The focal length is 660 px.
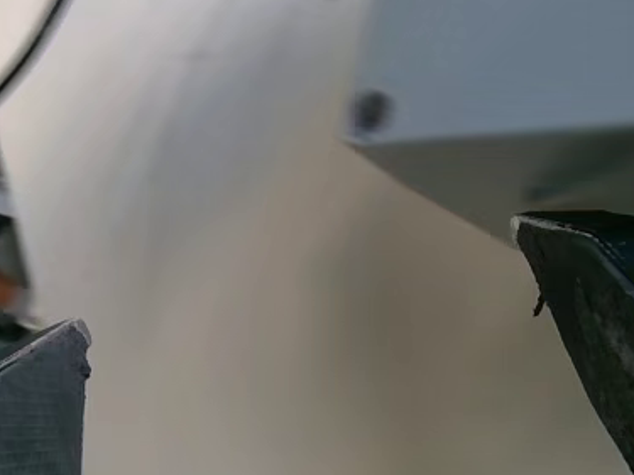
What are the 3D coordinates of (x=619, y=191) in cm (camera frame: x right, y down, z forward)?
(4.2, -0.6, 9.7)

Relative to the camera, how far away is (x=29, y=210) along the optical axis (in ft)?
1.067

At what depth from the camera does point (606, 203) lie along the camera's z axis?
101mm

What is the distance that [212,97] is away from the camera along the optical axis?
0.829ft

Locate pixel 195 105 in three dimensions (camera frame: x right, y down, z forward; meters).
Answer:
(-0.048, -0.052, 0.260)

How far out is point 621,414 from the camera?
0.082m

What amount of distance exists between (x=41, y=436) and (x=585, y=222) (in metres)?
0.076

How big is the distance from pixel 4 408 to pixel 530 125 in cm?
7.1

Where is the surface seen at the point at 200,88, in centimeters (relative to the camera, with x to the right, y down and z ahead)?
(-4.6, -5.9, 26.0)

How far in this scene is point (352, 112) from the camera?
0.322 ft

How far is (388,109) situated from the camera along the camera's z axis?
0.094 m

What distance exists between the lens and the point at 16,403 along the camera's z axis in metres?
0.078

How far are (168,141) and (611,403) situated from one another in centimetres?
21.2

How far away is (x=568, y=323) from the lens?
0.093 m

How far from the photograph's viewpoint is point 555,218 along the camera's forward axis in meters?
0.095
